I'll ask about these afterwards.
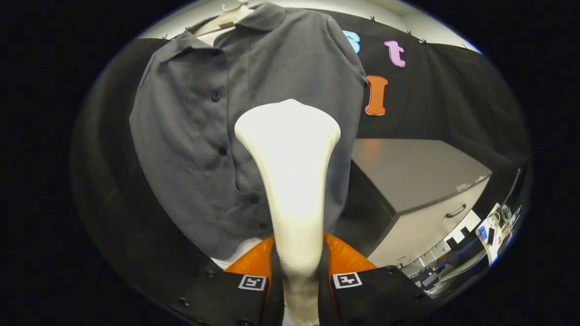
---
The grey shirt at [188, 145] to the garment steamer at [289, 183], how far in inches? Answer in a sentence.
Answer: In the real scene, the grey shirt at [188, 145] and the garment steamer at [289, 183] are separated by 9.0 in, point to point.
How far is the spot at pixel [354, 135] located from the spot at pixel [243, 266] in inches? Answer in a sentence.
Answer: The distance of the spot at pixel [354, 135] from the spot at pixel [243, 266] is about 10.8 in.
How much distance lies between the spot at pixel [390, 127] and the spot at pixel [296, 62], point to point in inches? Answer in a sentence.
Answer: The spot at pixel [296, 62] lies at a distance from the spot at pixel [390, 127] of about 41.8 in.
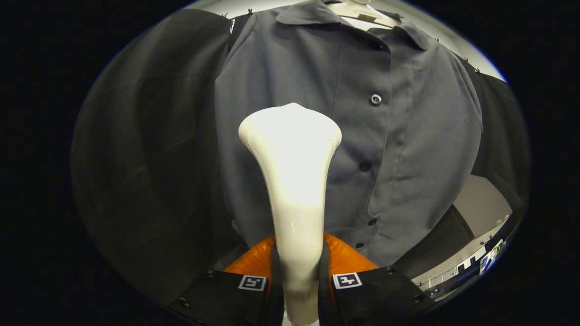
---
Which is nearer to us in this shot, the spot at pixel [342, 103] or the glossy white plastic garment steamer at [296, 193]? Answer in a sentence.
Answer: Between the spot at pixel [342, 103] and the glossy white plastic garment steamer at [296, 193], the one that comes first in depth is the glossy white plastic garment steamer at [296, 193].
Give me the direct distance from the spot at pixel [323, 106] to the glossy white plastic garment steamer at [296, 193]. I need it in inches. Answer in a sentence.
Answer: A straight line from the spot at pixel [323, 106] to the glossy white plastic garment steamer at [296, 193] would be 6.3 in long.
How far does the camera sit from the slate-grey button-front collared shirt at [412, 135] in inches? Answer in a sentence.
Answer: From the viewpoint of this photo, the slate-grey button-front collared shirt at [412, 135] is 8.0 in away.
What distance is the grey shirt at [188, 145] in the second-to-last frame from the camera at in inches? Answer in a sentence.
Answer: The camera sees the grey shirt at [188, 145] in the second-to-last frame at a depth of 9.4 in.
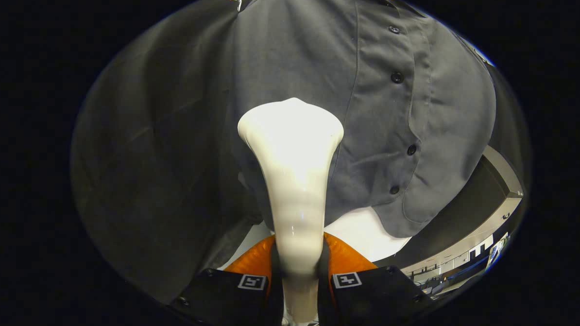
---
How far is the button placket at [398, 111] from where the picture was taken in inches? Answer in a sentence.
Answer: The distance from the camera to the button placket at [398, 111] comes out to 7.1 in.
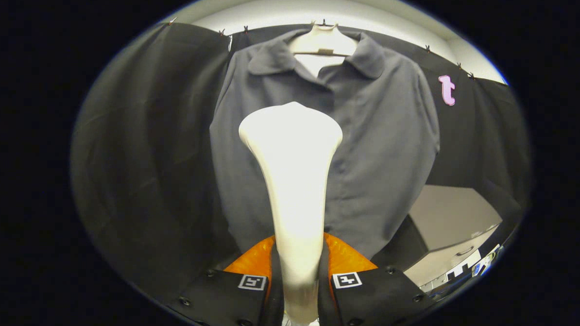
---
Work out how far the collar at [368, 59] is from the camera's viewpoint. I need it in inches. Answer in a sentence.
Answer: The distance from the camera to the collar at [368, 59] comes out to 7.8 in.
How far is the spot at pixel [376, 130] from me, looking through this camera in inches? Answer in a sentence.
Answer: The z-distance from the camera to the spot at pixel [376, 130] is 10.5 in.
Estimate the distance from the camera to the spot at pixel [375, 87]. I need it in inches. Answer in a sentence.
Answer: The spot at pixel [375, 87] lies at roughly 9.2 in from the camera.
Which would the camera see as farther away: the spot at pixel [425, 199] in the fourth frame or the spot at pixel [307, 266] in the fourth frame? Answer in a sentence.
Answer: In terms of distance to the camera, between the spot at pixel [425, 199] in the fourth frame and the spot at pixel [307, 266] in the fourth frame the larger belongs to the spot at pixel [425, 199] in the fourth frame.
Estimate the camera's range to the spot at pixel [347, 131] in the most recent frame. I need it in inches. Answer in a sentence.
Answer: The distance between the lens and the spot at pixel [347, 131] in the most recent frame is 10.7 in.
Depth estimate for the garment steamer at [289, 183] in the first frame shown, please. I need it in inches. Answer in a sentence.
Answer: The garment steamer at [289, 183] in the first frame shown appears at a camera distance of 4.5 in.
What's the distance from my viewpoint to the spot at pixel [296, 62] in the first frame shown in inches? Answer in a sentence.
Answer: Along the camera's viewing axis, the spot at pixel [296, 62] in the first frame shown is 8.8 in out.
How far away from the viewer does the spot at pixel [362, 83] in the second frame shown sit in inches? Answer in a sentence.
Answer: The spot at pixel [362, 83] in the second frame shown appears at a camera distance of 7.1 in.
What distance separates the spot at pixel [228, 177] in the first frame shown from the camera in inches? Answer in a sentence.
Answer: The scene depth at the spot at pixel [228, 177] in the first frame shown is 10.7 in.
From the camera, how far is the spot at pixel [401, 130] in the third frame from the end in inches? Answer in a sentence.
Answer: In camera coordinates, the spot at pixel [401, 130] in the third frame from the end has a depth of 7.8 in.
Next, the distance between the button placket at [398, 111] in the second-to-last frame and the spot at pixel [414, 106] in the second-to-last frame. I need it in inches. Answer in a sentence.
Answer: The distance separating the button placket at [398, 111] in the second-to-last frame and the spot at pixel [414, 106] in the second-to-last frame is roughly 1.5 in.
